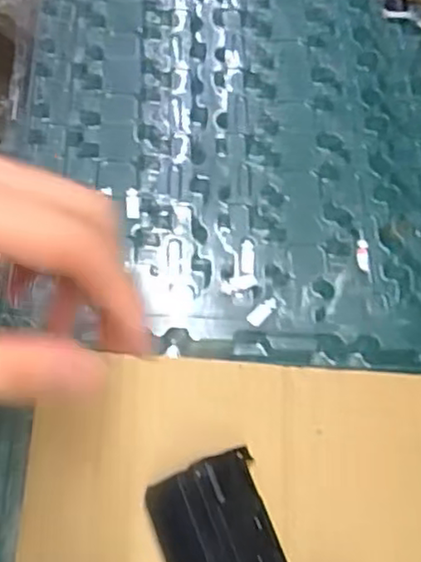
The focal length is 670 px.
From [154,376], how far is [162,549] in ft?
0.24

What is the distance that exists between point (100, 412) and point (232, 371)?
0.06 meters

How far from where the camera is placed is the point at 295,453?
29.1cm

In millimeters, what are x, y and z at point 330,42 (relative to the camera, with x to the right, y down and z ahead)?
(68, -136, 412)

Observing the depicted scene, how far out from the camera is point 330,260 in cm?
34.1

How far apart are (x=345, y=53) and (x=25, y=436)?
0.928 feet

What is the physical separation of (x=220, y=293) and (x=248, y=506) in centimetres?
10.6

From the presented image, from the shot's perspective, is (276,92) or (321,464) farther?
(276,92)

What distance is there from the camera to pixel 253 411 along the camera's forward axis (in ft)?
0.97

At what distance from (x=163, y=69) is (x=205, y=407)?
0.652 ft

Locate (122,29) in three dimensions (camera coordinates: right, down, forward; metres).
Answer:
(-0.052, -0.144, 0.399)

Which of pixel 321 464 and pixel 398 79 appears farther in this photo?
pixel 398 79

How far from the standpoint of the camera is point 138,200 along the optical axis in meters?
0.34

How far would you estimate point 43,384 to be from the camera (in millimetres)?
205

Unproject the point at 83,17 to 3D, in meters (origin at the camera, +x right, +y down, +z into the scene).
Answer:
(-0.075, -0.151, 0.398)

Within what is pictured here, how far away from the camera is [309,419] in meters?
0.30

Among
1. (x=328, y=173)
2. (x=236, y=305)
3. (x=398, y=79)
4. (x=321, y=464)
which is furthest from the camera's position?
(x=398, y=79)

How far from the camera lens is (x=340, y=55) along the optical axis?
407mm

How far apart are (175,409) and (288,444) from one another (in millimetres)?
52

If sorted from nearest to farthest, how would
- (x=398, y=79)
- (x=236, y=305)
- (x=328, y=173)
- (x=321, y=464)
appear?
(x=321, y=464), (x=236, y=305), (x=328, y=173), (x=398, y=79)

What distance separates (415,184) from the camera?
367 mm

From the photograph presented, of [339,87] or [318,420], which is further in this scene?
[339,87]

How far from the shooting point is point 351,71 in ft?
1.32
